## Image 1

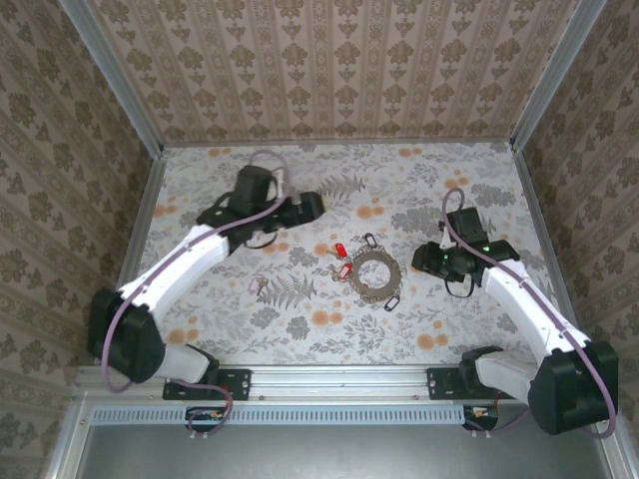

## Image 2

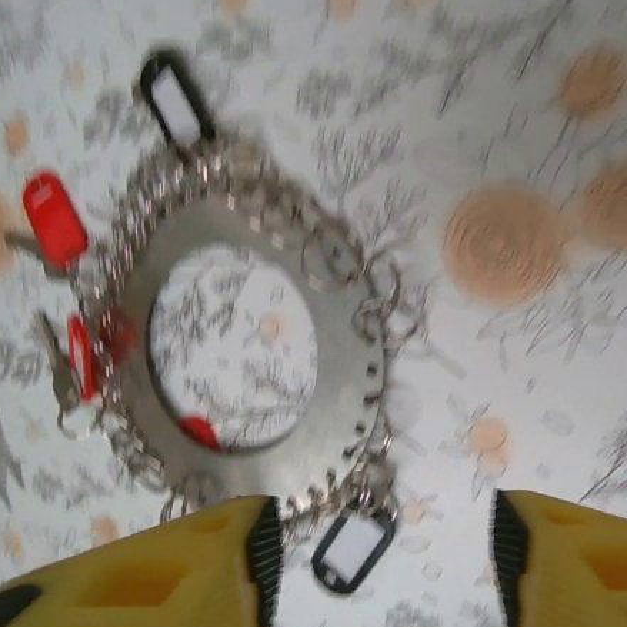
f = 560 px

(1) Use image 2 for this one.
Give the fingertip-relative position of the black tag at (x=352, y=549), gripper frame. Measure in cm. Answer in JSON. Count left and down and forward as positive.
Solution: {"left_cm": 1.1, "down_cm": 10.7, "forward_cm": 8.8}
